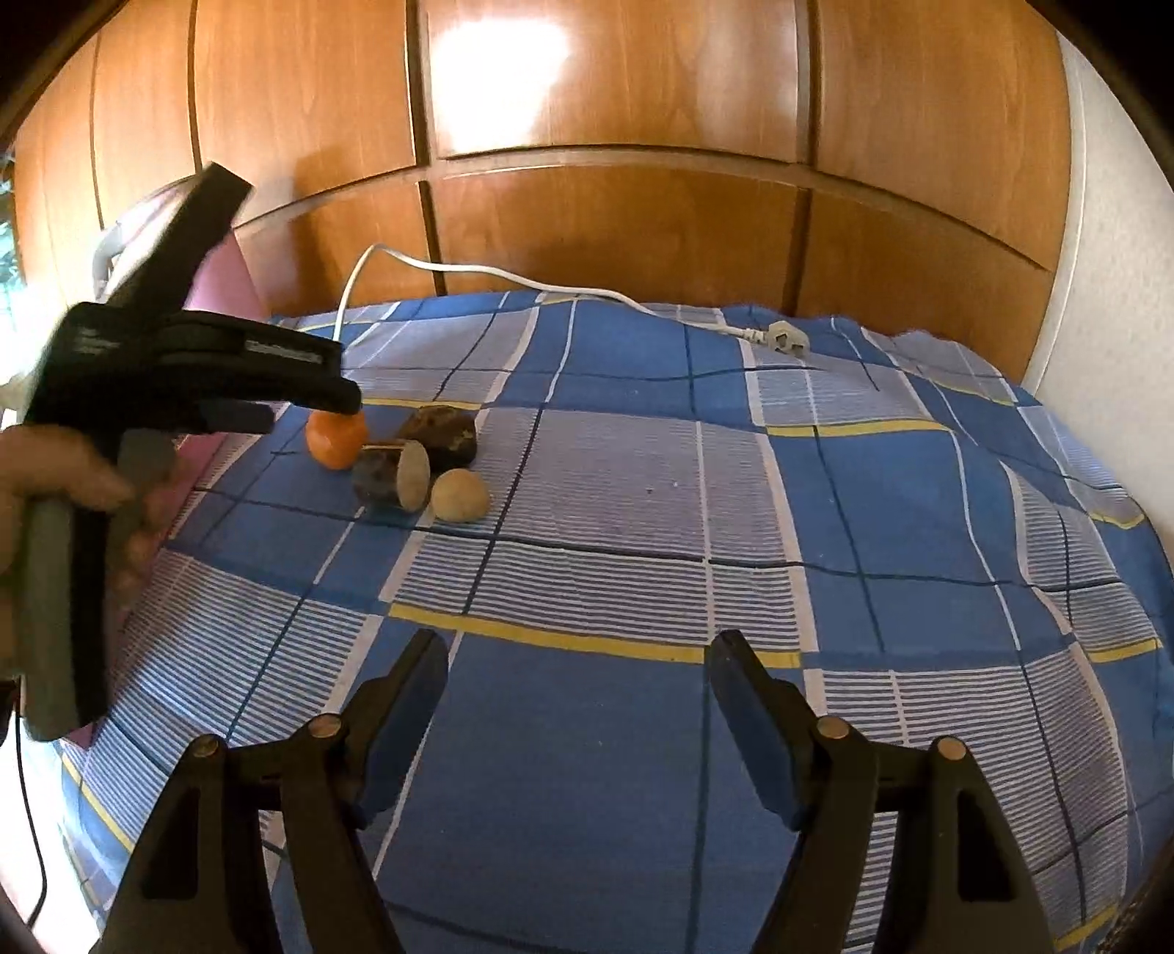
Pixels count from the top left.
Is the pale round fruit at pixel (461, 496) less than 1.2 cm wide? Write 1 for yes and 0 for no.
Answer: 0
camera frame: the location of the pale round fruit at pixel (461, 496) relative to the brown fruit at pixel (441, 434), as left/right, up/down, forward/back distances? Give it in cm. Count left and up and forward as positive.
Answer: (-2.0, -3.4, -3.0)
